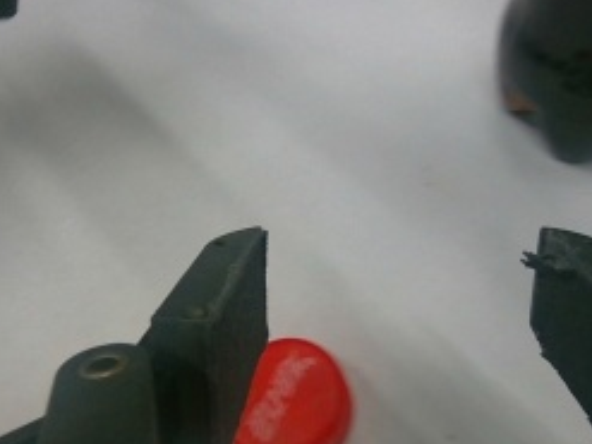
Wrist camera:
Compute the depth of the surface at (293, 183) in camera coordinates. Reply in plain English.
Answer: The camera depth at the surface at (293, 183) is 17.0 cm.
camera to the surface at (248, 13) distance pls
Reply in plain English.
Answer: The z-distance from the camera to the surface at (248, 13) is 23.5 cm.
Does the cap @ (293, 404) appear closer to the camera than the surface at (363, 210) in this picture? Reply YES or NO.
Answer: YES
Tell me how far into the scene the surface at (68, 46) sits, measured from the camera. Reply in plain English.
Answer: The distance from the camera to the surface at (68, 46) is 24.8 cm.
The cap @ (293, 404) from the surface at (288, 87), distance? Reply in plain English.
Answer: Measured point to point, the cap @ (293, 404) and the surface at (288, 87) are 12.3 cm apart.
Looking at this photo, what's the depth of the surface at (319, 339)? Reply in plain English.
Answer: The camera is separated from the surface at (319, 339) by 13.6 cm.
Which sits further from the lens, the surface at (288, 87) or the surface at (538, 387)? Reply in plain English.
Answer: Between the surface at (538, 387) and the surface at (288, 87), the more distant from the lens is the surface at (288, 87).
